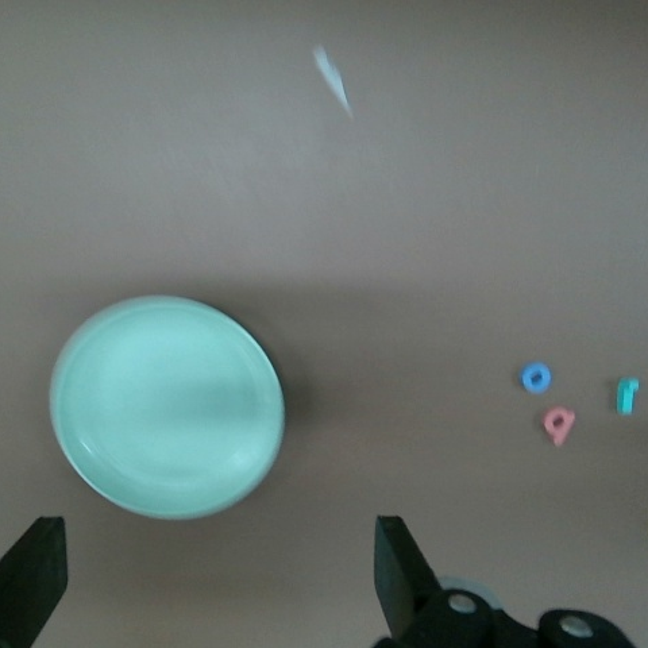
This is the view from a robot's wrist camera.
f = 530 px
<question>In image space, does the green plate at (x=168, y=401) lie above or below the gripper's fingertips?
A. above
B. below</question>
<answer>A</answer>
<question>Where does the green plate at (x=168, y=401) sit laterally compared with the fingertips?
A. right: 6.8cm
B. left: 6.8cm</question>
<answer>B</answer>
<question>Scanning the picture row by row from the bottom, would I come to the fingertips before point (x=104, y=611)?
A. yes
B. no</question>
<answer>B</answer>
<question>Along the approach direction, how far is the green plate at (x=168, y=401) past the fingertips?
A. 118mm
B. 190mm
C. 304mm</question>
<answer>C</answer>
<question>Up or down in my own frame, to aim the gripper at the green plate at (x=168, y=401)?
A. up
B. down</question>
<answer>B</answer>
